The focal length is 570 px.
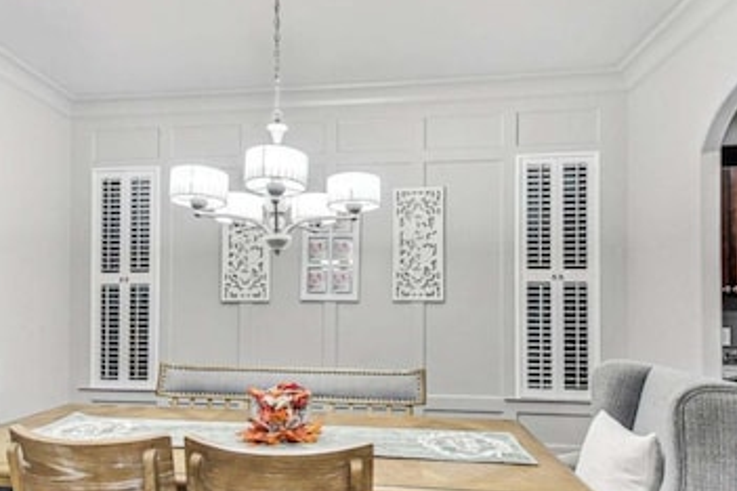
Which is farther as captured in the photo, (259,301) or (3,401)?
(259,301)

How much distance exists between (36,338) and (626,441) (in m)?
3.88

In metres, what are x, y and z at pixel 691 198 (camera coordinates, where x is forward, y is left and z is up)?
(3.41, -1.77, 0.23)

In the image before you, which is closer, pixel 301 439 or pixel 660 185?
pixel 301 439

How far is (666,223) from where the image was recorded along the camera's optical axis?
12.0ft

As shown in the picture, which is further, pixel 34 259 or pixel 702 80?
pixel 34 259

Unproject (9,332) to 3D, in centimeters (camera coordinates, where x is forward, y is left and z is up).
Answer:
(367, 246, -60)

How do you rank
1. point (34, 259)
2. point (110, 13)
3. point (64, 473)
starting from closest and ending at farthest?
1. point (64, 473)
2. point (110, 13)
3. point (34, 259)

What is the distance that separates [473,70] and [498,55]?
246 mm

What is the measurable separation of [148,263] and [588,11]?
3.39 m

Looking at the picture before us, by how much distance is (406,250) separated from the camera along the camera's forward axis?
429 centimetres

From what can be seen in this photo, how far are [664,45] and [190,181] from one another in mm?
3032

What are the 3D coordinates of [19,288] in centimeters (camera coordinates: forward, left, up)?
(383, 247, -31)

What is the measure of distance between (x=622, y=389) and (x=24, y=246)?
385 centimetres

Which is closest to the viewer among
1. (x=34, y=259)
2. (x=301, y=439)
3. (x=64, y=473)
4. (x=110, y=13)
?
(x=64, y=473)

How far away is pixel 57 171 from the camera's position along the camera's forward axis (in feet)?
14.3

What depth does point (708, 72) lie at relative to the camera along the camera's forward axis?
11.0ft

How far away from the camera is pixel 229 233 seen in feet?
14.4

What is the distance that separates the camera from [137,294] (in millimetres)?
4366

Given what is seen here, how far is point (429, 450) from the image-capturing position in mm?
2048

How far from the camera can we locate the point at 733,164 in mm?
3903

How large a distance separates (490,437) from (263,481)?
4.04 feet

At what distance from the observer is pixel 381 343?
4224 mm
